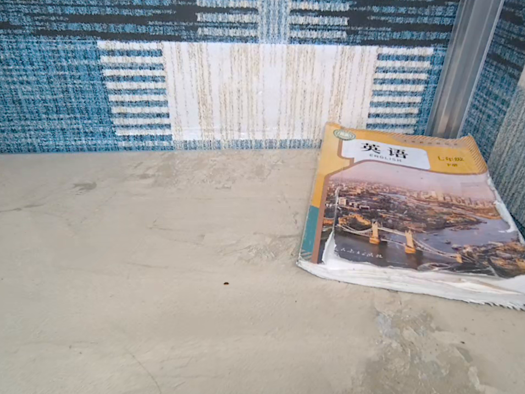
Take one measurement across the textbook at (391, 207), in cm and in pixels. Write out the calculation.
Actual size: about 18.4 cm
Edges: (312, 195), (516, 227)
Size in pixels = sqrt((516 - 312)^2 + (227 - 195)^2) = 206 px
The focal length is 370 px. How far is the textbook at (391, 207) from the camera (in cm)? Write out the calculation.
Distance from the camera = focal length * actual size / size in pixels = 370 * 18.4 / 206 = 33.0 cm
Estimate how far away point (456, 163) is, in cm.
42.8
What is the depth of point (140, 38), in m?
0.418
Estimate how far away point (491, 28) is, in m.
0.421
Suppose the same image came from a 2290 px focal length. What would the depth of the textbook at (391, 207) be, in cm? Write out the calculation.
Distance from the camera = focal length * actual size / size in pixels = 2290 * 18.4 / 206 = 204.5 cm
